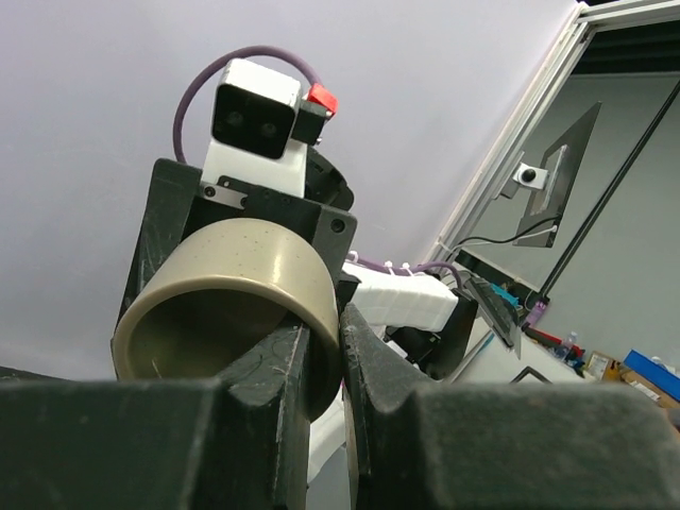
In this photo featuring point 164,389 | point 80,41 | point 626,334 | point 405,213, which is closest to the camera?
point 164,389

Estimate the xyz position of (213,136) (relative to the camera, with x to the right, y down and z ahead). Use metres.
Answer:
(-0.066, -0.067, 0.230)

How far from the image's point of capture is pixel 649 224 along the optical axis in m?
2.428

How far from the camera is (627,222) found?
2529 mm

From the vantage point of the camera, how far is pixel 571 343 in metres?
2.406

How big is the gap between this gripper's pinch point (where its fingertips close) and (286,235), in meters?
0.032

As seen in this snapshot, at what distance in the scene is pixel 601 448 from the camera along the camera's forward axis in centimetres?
3.1

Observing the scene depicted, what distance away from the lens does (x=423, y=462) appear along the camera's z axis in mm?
35

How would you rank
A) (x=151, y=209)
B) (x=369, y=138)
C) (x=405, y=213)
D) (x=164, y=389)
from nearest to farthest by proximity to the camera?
(x=164, y=389)
(x=151, y=209)
(x=369, y=138)
(x=405, y=213)

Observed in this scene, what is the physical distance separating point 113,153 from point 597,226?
9.502ft

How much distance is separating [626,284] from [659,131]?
3.391ft

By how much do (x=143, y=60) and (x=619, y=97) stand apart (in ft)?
11.095

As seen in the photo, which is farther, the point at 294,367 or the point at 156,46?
the point at 156,46

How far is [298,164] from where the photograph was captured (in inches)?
9.62

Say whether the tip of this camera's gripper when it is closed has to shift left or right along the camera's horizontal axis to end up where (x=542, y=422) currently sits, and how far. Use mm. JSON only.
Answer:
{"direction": "right", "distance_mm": 18}

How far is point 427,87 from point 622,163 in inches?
105.00

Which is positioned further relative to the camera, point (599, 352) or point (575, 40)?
point (599, 352)

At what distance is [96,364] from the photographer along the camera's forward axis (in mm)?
680

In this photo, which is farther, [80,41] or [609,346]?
[609,346]

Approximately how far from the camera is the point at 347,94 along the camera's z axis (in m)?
0.645

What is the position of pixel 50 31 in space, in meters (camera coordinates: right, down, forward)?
(-0.341, -0.274, 0.498)

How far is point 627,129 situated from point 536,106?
2.649m

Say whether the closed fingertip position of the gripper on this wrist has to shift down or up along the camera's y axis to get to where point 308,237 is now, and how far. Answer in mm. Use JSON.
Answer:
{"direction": "up", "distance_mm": 30}

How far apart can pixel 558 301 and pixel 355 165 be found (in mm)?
2455

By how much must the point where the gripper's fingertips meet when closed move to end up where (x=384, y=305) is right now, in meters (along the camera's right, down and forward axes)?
(0.055, 0.030, 0.280)

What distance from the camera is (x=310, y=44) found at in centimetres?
59.6

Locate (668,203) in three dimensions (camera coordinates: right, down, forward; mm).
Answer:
(1956, -316, 2392)
